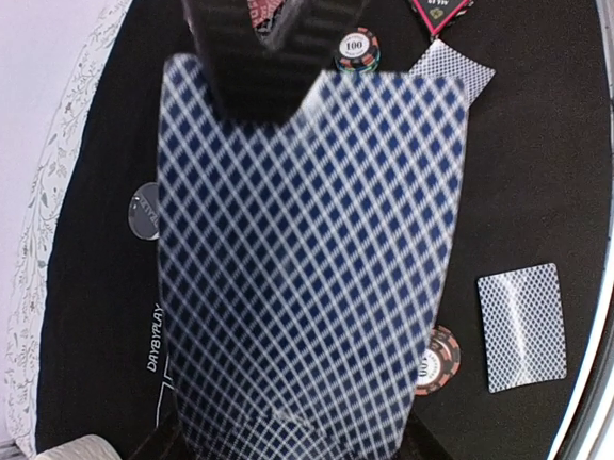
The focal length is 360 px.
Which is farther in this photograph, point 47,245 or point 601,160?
point 47,245

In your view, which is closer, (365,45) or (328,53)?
(328,53)

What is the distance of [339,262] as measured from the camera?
0.205 feet

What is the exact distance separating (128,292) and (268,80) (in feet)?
1.177

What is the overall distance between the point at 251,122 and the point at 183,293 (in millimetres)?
34

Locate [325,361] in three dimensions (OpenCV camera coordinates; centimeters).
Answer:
(0.4, 2.5, 6.6)

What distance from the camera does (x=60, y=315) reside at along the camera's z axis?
396 mm

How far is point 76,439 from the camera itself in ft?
1.084

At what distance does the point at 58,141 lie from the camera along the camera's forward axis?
45.6 centimetres

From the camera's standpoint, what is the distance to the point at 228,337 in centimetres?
6.8

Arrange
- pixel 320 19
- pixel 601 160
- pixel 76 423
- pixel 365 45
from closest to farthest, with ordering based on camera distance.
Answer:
pixel 320 19 → pixel 601 160 → pixel 365 45 → pixel 76 423

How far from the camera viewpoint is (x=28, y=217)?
46.3 centimetres

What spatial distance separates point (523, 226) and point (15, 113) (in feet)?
2.155

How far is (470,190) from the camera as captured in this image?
254 mm

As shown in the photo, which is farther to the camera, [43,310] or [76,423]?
[43,310]

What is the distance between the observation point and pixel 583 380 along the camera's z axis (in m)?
0.201

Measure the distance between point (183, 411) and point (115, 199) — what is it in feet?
1.221

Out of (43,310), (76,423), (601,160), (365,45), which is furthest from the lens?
(43,310)

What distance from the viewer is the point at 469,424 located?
0.744 feet

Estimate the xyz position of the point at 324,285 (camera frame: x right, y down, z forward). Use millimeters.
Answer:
(3, 10, 63)

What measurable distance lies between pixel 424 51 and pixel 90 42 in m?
0.529

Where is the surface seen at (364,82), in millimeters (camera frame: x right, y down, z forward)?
(10, -24, 56)

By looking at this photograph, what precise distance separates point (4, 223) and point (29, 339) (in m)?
0.189
